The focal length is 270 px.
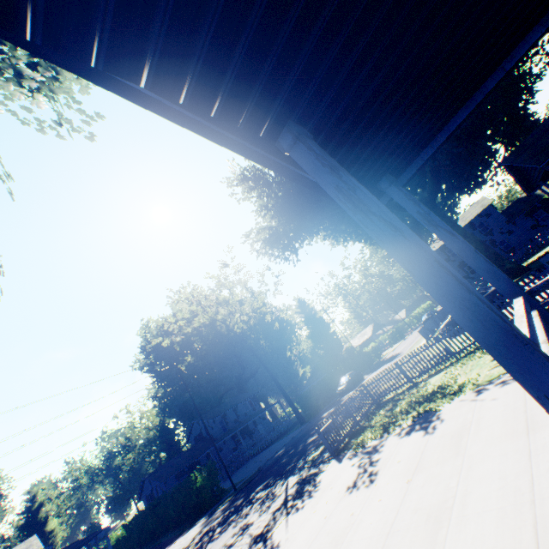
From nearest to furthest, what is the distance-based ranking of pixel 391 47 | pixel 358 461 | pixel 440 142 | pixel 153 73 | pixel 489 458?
pixel 153 73 → pixel 391 47 → pixel 440 142 → pixel 489 458 → pixel 358 461

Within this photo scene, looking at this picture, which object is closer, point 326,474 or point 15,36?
point 15,36

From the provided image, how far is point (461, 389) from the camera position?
29.0 feet

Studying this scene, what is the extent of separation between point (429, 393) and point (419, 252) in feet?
36.1

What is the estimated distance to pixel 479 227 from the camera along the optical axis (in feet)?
129

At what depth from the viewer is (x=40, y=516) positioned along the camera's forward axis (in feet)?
139

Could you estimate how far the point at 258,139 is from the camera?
11.7ft

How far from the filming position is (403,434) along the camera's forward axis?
8.61 metres

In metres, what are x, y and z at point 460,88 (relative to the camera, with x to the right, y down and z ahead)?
(2.44, -2.44, 3.61)

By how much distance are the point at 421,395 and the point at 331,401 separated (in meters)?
29.1

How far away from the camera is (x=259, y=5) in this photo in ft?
5.33

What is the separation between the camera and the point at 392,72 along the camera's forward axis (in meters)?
2.67

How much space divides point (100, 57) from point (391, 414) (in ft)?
44.1

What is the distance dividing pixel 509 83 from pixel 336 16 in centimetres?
2889

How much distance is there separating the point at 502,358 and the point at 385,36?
8.59ft

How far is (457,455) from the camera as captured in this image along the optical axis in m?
5.61

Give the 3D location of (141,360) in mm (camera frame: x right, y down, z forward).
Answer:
(-35534, 22966, 73125)

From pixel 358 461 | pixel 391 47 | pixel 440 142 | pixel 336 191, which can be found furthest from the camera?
pixel 358 461

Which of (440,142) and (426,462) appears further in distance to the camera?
(426,462)

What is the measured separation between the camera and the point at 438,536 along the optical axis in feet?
13.3

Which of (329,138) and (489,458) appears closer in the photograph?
(329,138)

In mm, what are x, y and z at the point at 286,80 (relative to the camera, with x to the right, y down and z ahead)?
(95, -1483, 2096)

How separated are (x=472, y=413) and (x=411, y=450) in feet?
5.96
